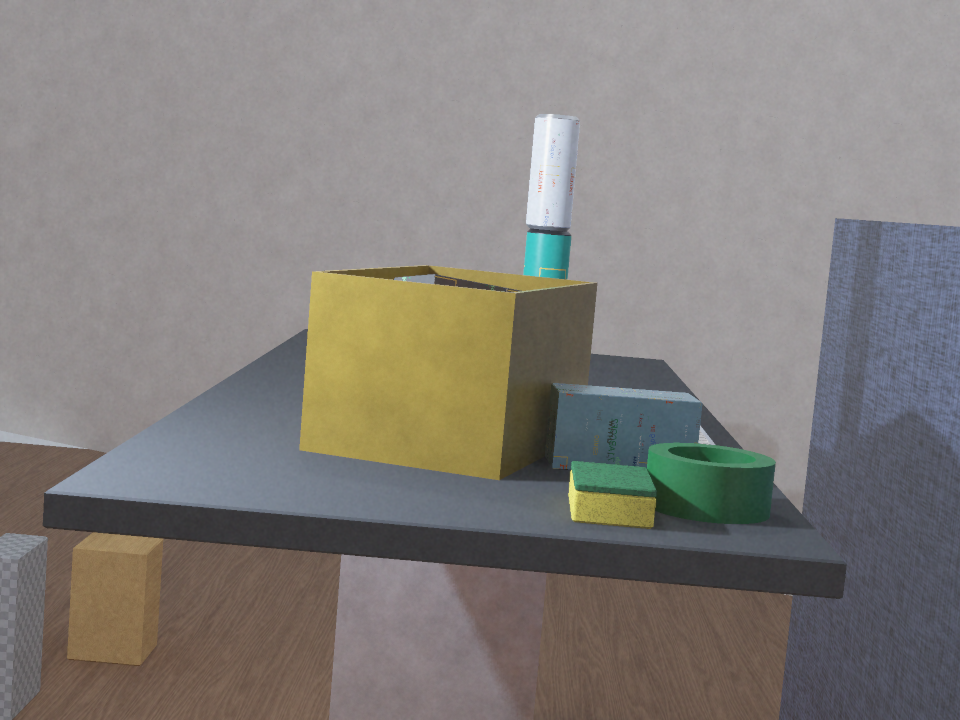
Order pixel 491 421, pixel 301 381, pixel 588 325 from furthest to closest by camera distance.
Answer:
pixel 301 381
pixel 588 325
pixel 491 421

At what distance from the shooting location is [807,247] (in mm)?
4475

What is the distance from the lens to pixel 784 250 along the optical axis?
4.51 m

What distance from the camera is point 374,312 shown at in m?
1.32

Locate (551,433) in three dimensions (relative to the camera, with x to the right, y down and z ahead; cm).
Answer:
(7.0, 7.2, 140.0)

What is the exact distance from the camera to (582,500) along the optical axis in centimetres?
115.1

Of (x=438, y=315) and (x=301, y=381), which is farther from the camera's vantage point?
(x=301, y=381)

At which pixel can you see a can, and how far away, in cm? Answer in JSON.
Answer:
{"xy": [553, 172], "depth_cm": 167.0}

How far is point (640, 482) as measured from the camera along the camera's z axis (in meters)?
1.18

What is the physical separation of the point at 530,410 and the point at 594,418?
6.2 cm

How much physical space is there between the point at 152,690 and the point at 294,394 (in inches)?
70.73

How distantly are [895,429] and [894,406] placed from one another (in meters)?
0.03

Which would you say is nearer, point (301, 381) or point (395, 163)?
point (301, 381)

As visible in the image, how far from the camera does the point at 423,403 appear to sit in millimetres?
1317

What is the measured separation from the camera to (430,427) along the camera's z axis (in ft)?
4.32

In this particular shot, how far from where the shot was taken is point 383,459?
1.33 m

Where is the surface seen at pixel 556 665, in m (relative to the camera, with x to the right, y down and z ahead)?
(0.197, 0.785, 3.689)

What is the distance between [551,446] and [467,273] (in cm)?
29.0
